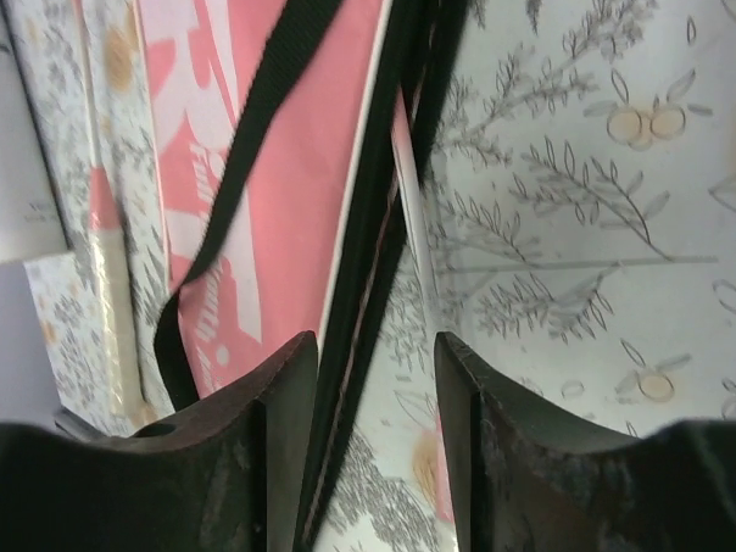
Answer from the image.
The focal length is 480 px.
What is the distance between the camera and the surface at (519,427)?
The camera is 7.5 cm from the surface at (519,427).
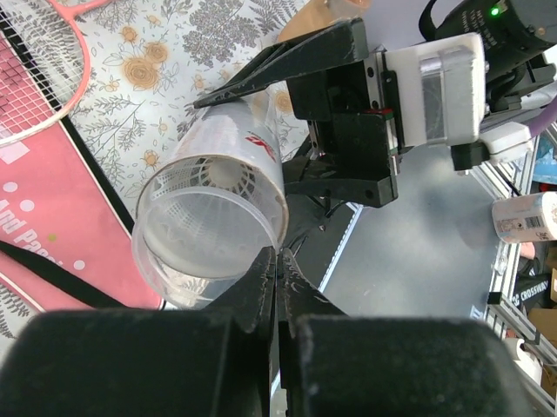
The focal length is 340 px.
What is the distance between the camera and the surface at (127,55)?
The camera is 43.6 cm from the surface at (127,55).
